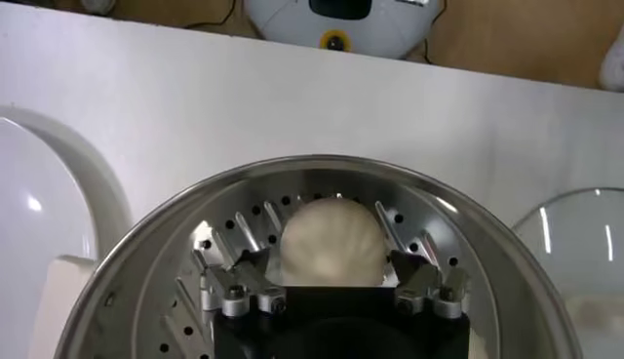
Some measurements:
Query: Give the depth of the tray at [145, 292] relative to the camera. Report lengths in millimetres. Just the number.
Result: 227
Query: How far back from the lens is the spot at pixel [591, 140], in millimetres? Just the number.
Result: 395
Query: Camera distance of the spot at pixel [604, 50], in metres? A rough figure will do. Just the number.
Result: 1.14
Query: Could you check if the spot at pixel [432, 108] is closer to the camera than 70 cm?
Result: yes
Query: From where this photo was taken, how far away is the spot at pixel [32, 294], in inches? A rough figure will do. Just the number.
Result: 15
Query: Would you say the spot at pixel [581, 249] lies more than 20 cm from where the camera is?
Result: yes
